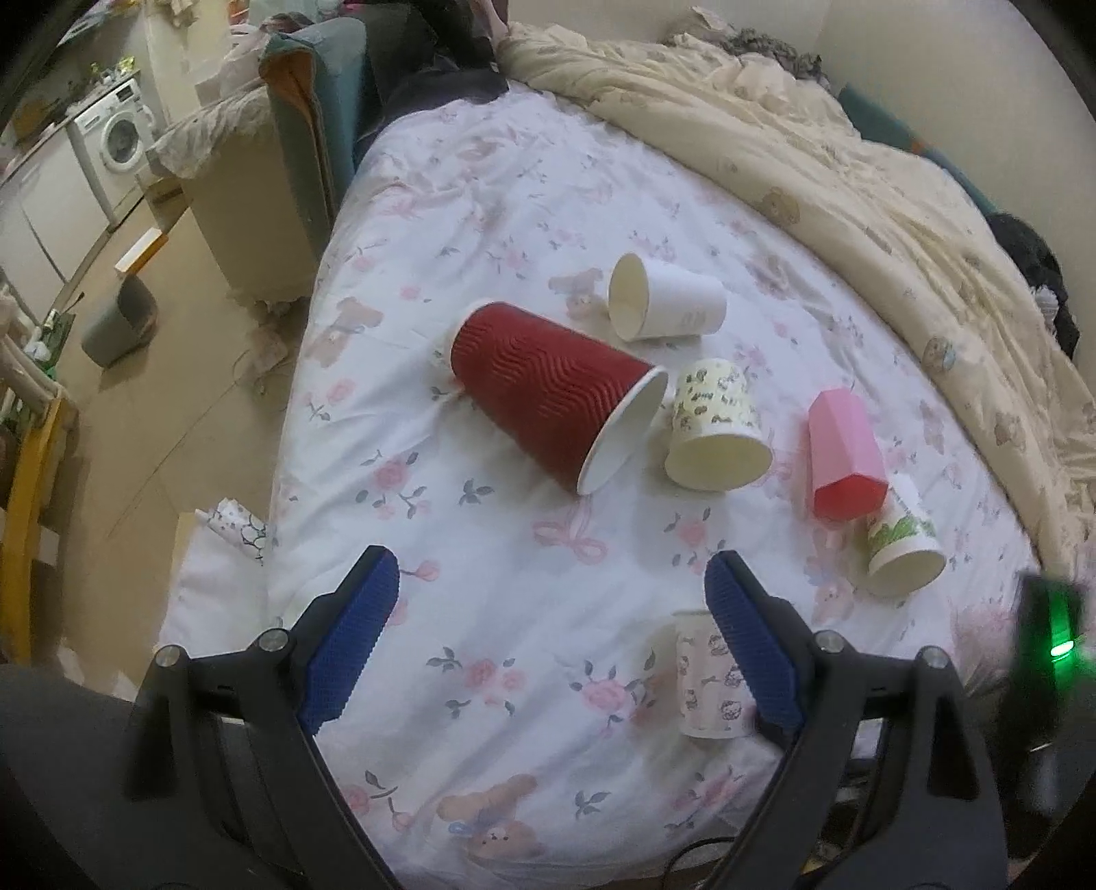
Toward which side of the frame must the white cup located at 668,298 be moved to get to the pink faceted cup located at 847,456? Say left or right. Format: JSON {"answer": "right"}
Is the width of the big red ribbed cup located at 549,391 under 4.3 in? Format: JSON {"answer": true}
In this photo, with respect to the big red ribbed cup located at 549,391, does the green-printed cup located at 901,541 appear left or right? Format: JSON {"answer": "right"}
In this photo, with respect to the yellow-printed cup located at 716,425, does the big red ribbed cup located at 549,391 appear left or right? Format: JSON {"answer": "left"}
